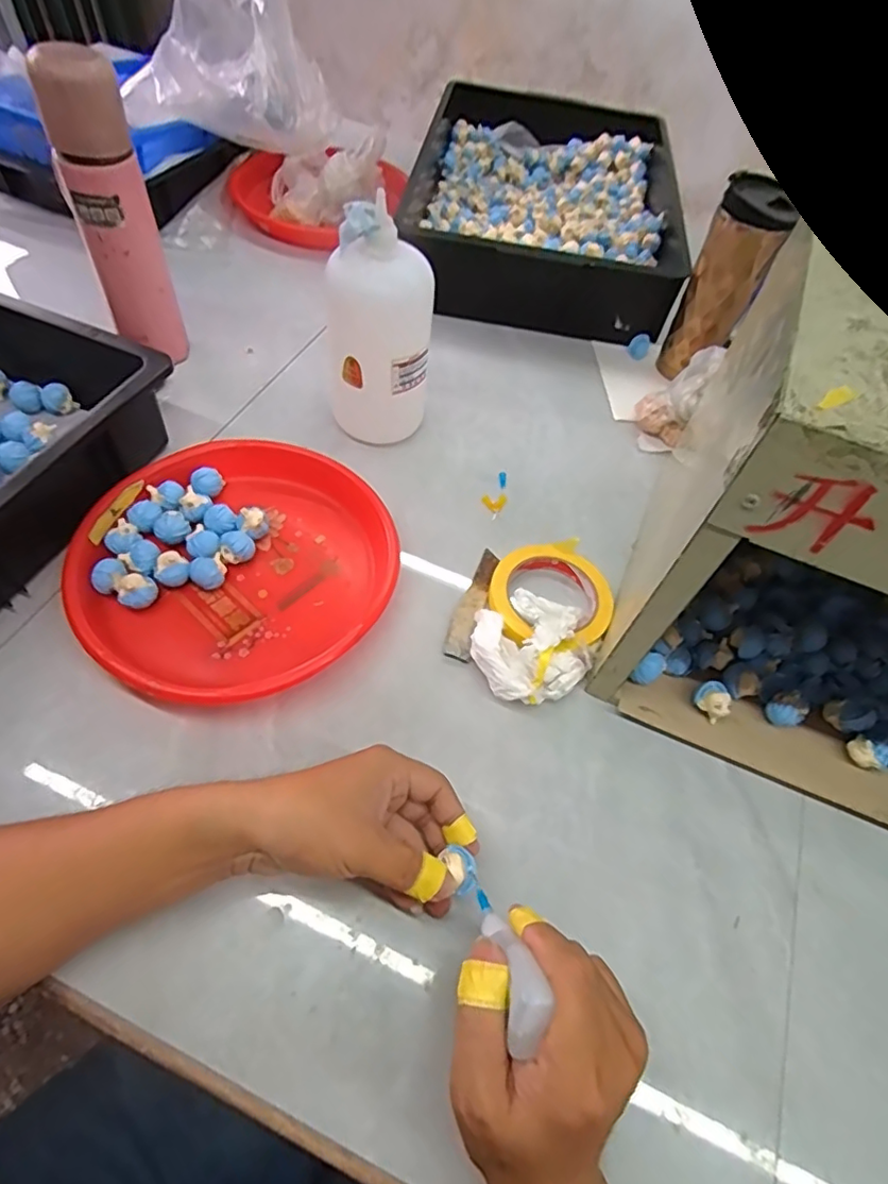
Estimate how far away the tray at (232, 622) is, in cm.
50.5
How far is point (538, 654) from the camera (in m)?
0.462
